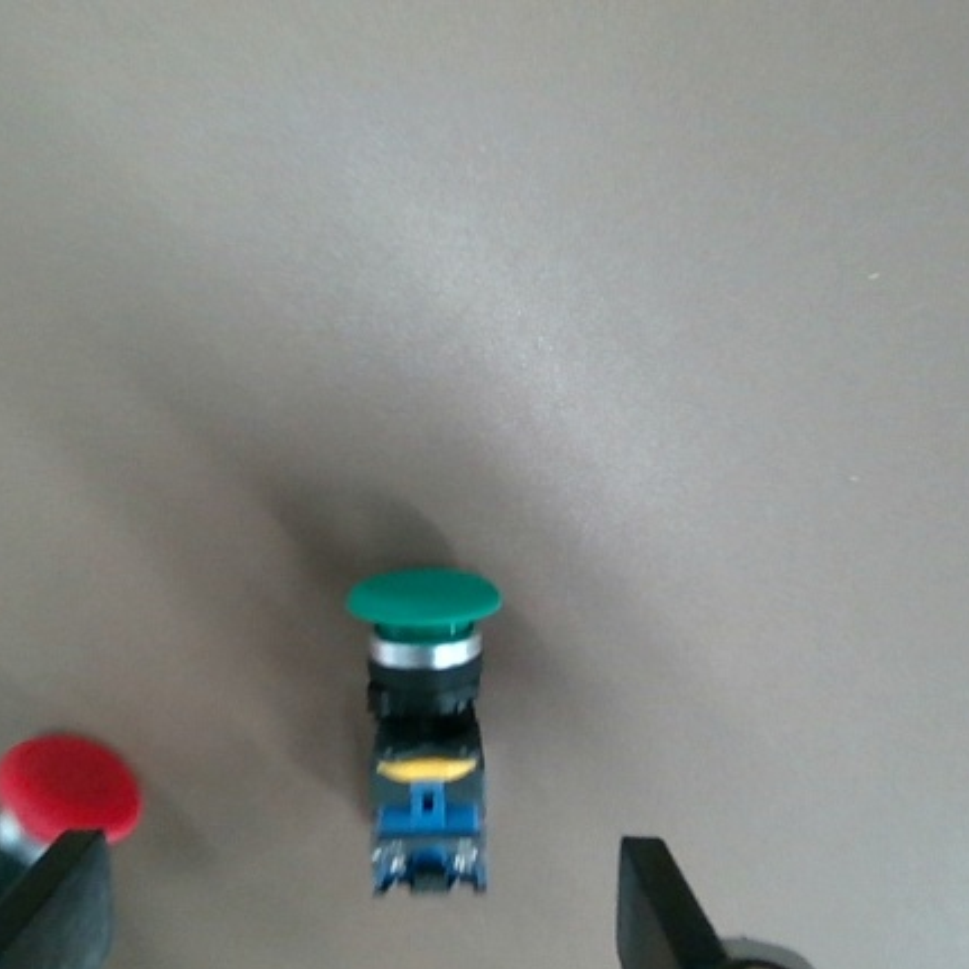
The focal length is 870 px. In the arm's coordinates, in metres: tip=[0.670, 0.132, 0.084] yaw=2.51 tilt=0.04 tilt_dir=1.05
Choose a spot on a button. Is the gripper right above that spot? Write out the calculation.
Button: at (425, 730)
Spot straight below the gripper: (382, 757)
Gap right in the image ~ 0.011 m
Gap up in the image ~ 0.005 m
Image right, in the arm's axes = (cos(yaw), sin(yaw)) = (cos(2.51), sin(2.51)) = (-0.807, 0.590)
Image up, in the arm's axes = (-sin(yaw), cos(yaw)) = (-0.590, -0.807)
Move = gap right * image right + gap up * image up = 0.011 * (-0.807, 0.590) + 0.005 * (-0.590, -0.807) = (-0.012, 0.002) m
New position = tip + move = (0.670, 0.132) + (-0.012, 0.002) = (0.658, 0.134) m
Distance to move = sqrt((-0.012)**2 + 0.002**2) = 0.012 m
Lined up (within 0.02 m)? 0.012 < 0.02, so yes
